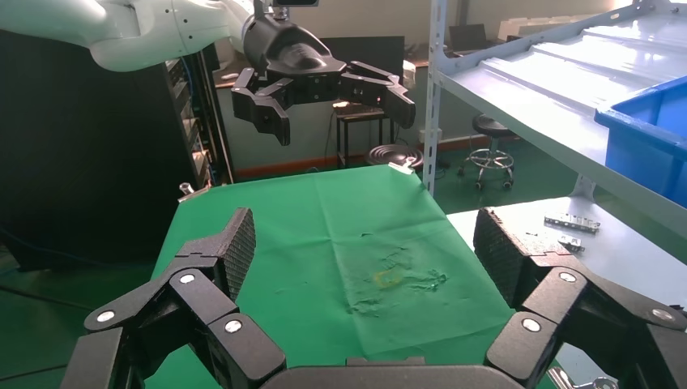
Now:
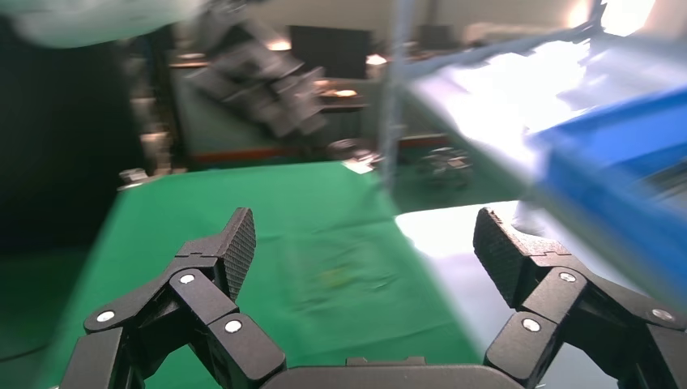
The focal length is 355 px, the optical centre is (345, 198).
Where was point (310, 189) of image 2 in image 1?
[354, 193]
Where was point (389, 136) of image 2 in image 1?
[428, 138]
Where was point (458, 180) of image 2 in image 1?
[504, 179]
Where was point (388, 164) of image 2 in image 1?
[428, 166]
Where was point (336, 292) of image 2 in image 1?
[388, 293]
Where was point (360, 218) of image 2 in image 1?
[407, 219]
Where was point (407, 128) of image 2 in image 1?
[442, 132]
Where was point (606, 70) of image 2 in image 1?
[665, 49]
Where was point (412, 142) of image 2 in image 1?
[450, 145]
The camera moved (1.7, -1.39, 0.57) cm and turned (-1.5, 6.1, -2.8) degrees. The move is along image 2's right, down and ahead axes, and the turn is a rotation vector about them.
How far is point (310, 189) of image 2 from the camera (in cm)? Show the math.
In image 1: (354, 193)
Lens distortion: small
Corrected for the turn = (354, 193) rotated by (1.5, -6.1, 2.8) degrees = (317, 183)
Disparity in x = 317 - 310 = 7 px, too small to triangulate
Depth by eye: about 88.7 cm
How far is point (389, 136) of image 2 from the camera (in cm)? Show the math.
In image 1: (428, 138)
Lens distortion: small
Corrected for the turn = (428, 138) rotated by (1.5, -6.1, 2.8) degrees = (392, 133)
Disparity in x = 392 - 389 = 3 px, too small to triangulate
Depth by eye: about 84.9 cm
